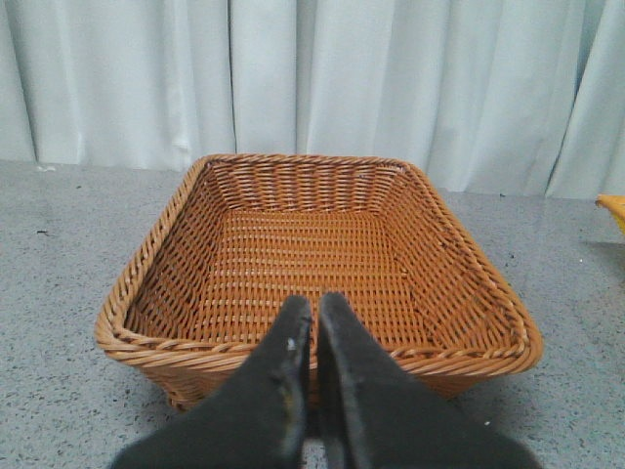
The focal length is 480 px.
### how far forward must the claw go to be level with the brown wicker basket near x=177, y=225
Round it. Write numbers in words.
ten inches

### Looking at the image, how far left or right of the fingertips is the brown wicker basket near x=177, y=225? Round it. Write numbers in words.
left by four inches

